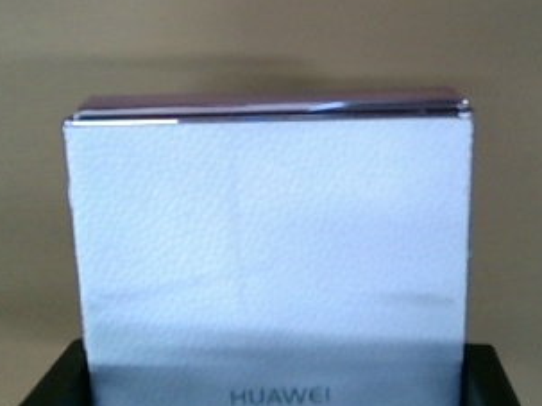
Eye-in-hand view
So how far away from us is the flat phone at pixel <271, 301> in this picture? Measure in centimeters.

approx. 13.3 cm

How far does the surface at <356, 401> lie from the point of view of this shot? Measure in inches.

approx. 5.5 in

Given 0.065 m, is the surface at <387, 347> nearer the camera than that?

no

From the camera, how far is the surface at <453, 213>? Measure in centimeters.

approx. 12.7 cm

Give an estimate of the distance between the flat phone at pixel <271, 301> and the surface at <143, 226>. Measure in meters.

approx. 0.027 m

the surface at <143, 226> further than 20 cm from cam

no

